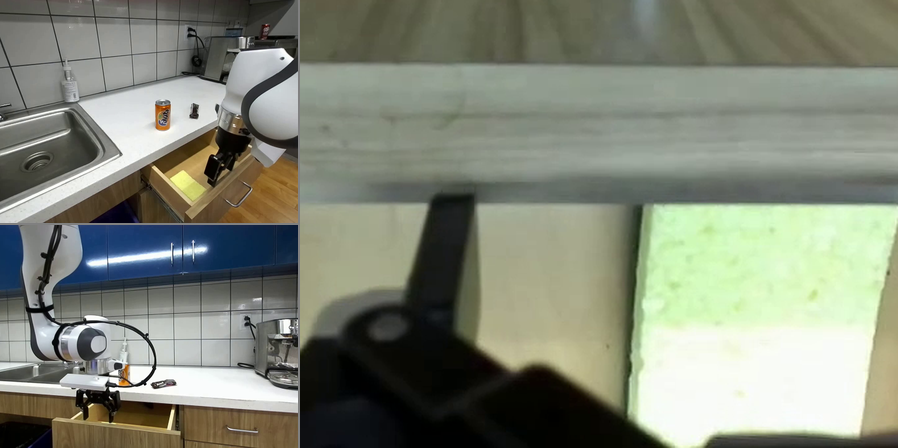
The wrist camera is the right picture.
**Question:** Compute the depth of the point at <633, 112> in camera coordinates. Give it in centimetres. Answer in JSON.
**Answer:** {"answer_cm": 14.9}

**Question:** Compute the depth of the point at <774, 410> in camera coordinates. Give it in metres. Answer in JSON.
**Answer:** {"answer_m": 0.289}

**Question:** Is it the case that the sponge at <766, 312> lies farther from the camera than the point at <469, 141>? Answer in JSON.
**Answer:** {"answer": true}

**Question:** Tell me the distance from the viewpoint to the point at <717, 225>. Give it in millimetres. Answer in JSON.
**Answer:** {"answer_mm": 262}

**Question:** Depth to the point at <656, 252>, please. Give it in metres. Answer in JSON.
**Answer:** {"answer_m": 0.264}

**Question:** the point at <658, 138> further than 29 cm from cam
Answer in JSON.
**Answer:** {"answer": false}

